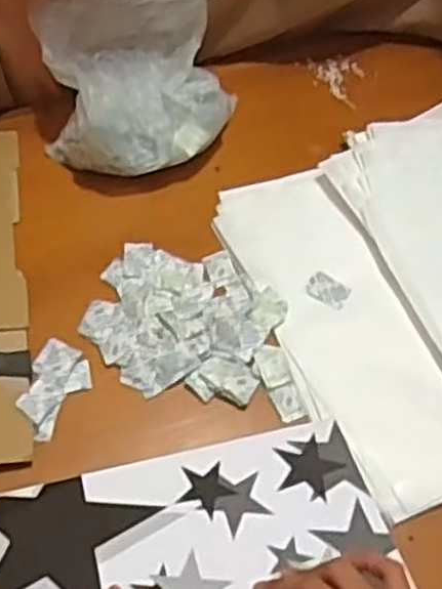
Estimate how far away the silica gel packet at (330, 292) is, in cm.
79.2
